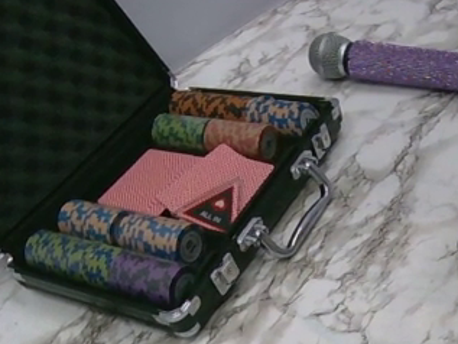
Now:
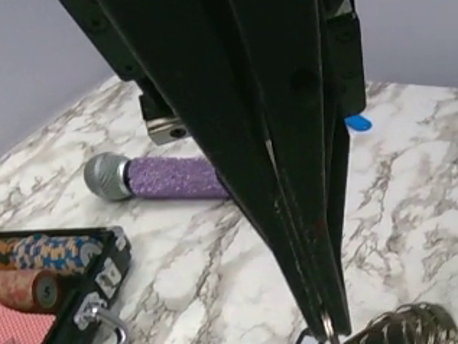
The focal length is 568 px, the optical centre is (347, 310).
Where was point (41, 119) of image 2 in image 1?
[271, 1]
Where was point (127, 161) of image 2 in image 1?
[349, 42]
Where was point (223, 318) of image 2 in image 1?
[414, 193]
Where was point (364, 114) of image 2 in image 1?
out of view
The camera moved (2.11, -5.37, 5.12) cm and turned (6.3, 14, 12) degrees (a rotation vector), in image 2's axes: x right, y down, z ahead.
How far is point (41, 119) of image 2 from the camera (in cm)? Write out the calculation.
In image 1: (271, 1)
Lens distortion: too large to triangulate
Depth ~ 78.1 cm
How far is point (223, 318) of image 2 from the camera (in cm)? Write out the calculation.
In image 1: (414, 193)
Lens distortion: small
Without the rotation = (414, 193) rotated by (-6.3, -14, -12) degrees = (256, 260)
Shift in y = 260 - 318 = -58 px
Pixels from centre = 260 - 310 = -50 px
Depth = (focal length * move down - pixels from centre * move ahead) / shift = (568 * (-5.37) - (-50) * 5.12) / (-58) = (-3050.16 - (-256)) / (-58) = -2794.16 / (-58) = 48.2 cm
